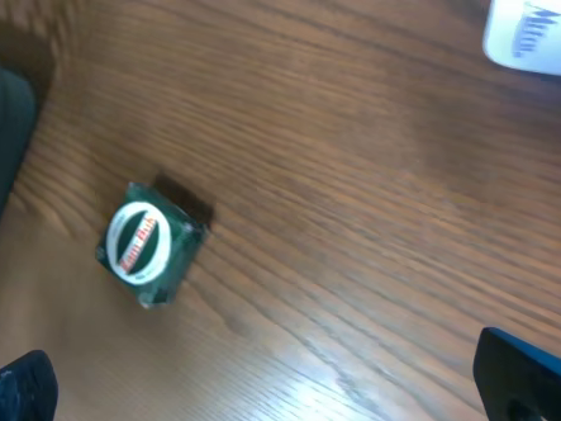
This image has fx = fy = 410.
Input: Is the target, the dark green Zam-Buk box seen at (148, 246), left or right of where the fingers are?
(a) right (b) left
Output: (b)
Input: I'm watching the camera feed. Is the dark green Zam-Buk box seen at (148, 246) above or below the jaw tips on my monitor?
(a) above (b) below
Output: (a)
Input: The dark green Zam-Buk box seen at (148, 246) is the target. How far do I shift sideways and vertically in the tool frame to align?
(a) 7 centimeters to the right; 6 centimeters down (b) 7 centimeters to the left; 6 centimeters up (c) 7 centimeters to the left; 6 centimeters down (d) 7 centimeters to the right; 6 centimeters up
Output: (c)
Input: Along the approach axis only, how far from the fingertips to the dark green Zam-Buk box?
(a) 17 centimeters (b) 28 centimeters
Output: (a)
